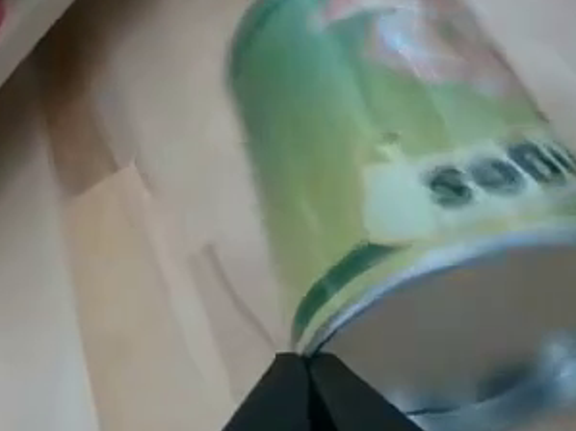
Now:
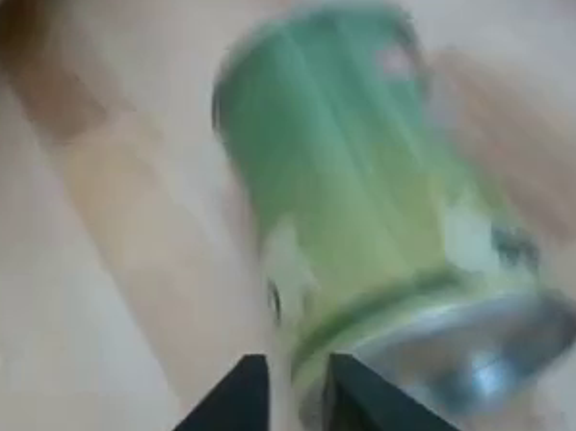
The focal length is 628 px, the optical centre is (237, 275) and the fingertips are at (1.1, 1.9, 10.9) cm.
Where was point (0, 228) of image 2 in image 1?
[5, 276]
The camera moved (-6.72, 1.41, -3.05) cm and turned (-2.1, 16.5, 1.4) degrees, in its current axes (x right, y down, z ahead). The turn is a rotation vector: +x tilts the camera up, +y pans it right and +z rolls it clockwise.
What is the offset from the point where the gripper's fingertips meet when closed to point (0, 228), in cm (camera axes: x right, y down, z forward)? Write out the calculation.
Same point in image 1: (5, 276)
Lens distortion: small
With the camera's turn undone = (5, 276) rotated by (2.1, -16.5, -1.4) degrees = (-233, 260)
Shift in x = -233 - 0 = -233 px
Pixels from centre = -233 - 237 = -470 px
Depth = (focal length · move right - pixels from centre · move ahead) / shift = (628 · (-6.72) - (-470) · (-3.05)) / (-233) = (-4220.16 - 1433.5) / (-233) = -5653.66 / (-233) = 24.3 cm
Right of the camera = (x - centre x) · depth / focal length = (0 - 237) · 24.3 / 628 = -9.2 cm
Down from the camera = (y - centre y) · depth / focal length = (228 - 275) · 24.3 / 628 = -1.8 cm
Offset = (right, down, depth) - fingertips = (-9.2, -1.8, 24.3) - (1.1, 1.9, 10.9) = (-10.3, -3.7, 13.4) cm
Would closing now pinch that exact spot? no
